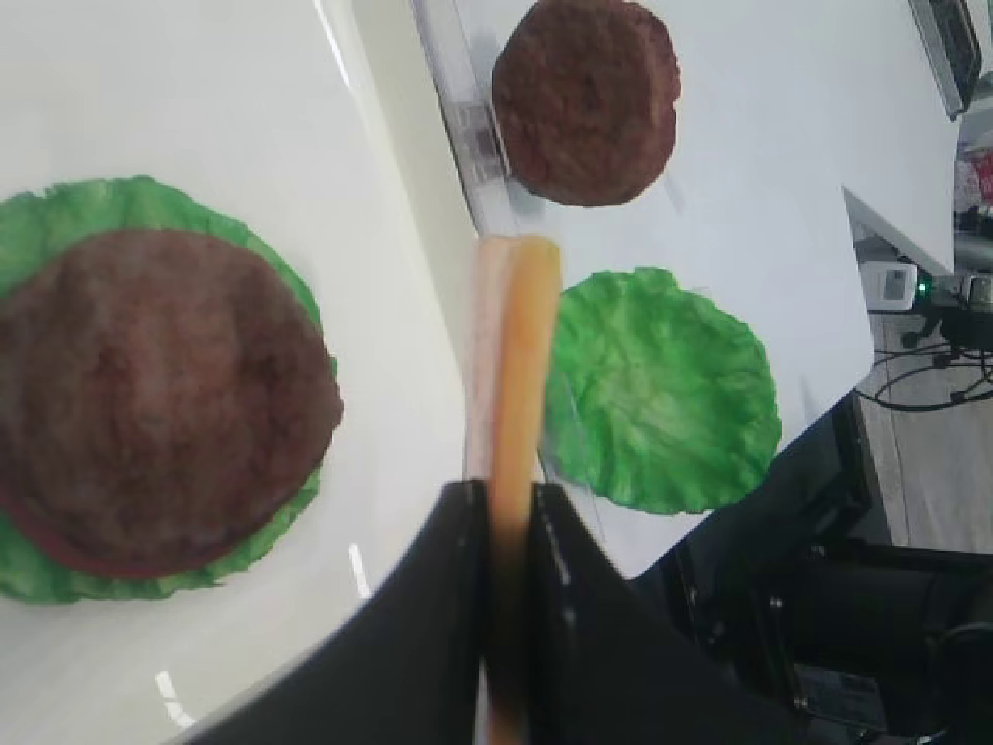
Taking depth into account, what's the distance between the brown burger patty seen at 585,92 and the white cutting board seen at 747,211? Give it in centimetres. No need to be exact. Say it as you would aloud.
twenty-four centimetres
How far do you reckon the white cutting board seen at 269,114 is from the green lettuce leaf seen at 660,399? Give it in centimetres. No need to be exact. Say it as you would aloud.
twenty centimetres
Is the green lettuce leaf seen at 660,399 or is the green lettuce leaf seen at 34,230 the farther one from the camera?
the green lettuce leaf seen at 660,399
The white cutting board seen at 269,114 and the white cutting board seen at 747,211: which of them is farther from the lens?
the white cutting board seen at 747,211
